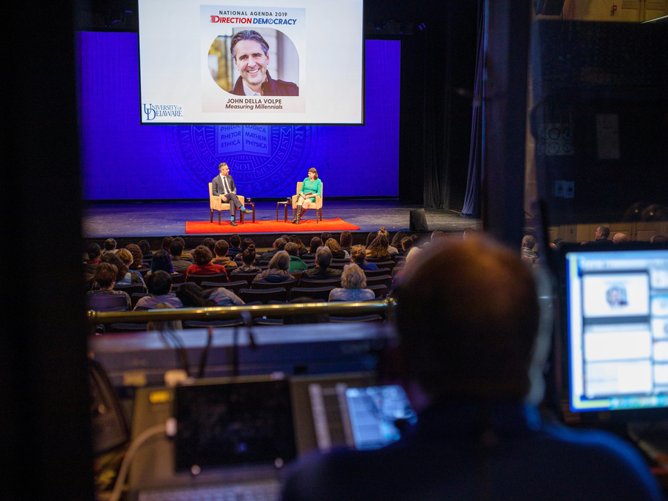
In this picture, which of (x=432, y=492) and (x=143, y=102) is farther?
(x=143, y=102)

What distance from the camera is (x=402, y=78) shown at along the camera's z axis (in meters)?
13.4

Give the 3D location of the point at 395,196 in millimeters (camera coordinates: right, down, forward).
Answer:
(1495, -1298, 14342)

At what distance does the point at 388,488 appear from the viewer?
2.13ft

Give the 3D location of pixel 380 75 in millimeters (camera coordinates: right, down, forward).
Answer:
(1041, -3928, 13321)

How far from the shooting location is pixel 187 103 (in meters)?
9.08

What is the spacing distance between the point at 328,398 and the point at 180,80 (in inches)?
339

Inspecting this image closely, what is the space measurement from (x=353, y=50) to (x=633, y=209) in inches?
222

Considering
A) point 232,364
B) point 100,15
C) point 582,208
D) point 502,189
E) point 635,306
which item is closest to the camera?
point 635,306

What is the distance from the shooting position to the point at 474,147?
1171cm

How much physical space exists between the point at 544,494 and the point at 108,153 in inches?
536

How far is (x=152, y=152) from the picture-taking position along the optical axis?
13.1 metres

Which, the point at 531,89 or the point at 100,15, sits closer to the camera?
the point at 531,89

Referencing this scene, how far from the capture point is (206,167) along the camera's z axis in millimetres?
13099

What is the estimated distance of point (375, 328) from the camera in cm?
148

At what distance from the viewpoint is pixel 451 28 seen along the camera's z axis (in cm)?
1140

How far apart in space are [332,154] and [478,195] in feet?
12.1

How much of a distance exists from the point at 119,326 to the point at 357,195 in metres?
11.1

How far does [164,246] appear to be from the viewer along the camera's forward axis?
20.2ft

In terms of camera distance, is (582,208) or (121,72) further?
(121,72)

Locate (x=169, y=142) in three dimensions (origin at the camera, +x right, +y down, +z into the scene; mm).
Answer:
(-3594, -2351, 13026)

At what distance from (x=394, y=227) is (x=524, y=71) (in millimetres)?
7922

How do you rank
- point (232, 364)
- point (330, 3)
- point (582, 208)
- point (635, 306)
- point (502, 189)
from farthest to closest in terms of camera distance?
point (330, 3)
point (582, 208)
point (502, 189)
point (232, 364)
point (635, 306)
